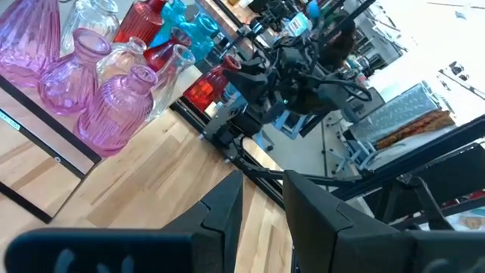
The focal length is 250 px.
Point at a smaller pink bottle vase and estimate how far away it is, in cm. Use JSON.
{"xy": [68, 83], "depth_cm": 27.8}
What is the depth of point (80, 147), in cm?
29.6
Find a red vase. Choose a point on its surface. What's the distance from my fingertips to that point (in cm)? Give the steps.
Where the fingertips would meet: pixel (266, 181), depth ≈ 11.0 cm
Red vase: pixel (204, 92), depth ≈ 46.8 cm
Ahead = object depth - fingertip depth = 46.8 - 11.0 = 35.8 cm
Right of the fingertips ≈ -8.5 cm
Down from the fingertips ≈ -10.8 cm
Straight-line distance = √(ahead² + right² + down²) = √(35.8² + (-8.5)² + (-10.8)²) = 38.3 cm
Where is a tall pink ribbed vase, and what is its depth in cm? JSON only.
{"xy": [29, 18], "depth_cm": 25.2}
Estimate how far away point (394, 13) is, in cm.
542.8
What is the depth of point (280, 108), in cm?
42.6
